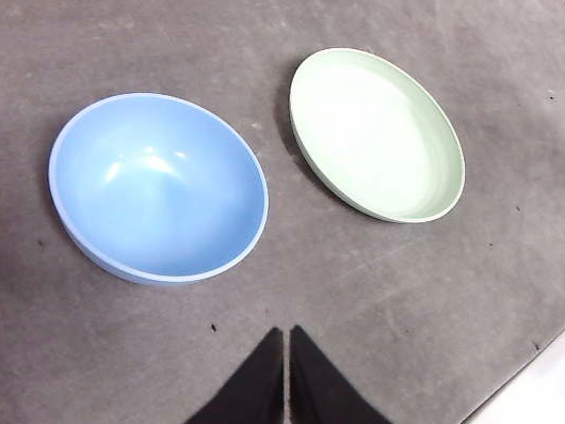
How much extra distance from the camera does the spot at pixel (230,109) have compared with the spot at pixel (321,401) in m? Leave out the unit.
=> 0.351
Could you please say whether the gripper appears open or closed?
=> The gripper appears to be closed or nearly closed, with its two dark fingers very near each other.
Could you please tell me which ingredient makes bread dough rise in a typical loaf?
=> Yeast.
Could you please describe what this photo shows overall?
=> The photo looks down on a dark grey-brown surface with a glossy blue bowl and a pale green, shallow oval dish resting on it. Dark gripper fingers reach in from the bottom edge, and a lighter area shows past the edge of the surface at the lower right.
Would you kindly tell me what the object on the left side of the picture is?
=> It is a light blue bowl.
